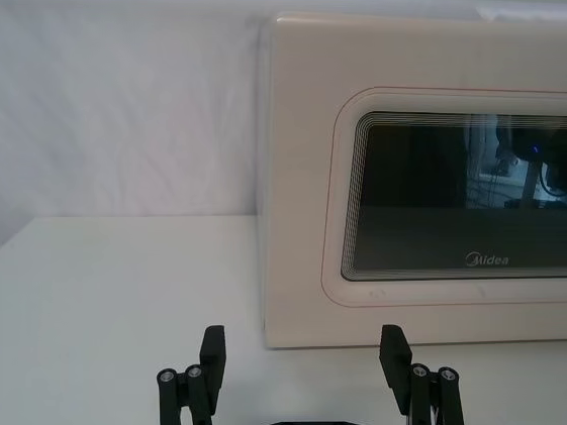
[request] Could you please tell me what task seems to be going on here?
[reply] Possibly approaching or opening a microwave.
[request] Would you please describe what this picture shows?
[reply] Two black gripper fingers are in front of a pale Midea microwave with a dark window, which sits on a white surface with a white backdrop behind it.
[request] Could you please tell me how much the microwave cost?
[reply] Sorry, the photo can't show that.
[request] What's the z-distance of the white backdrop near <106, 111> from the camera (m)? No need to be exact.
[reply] Around 0.49m
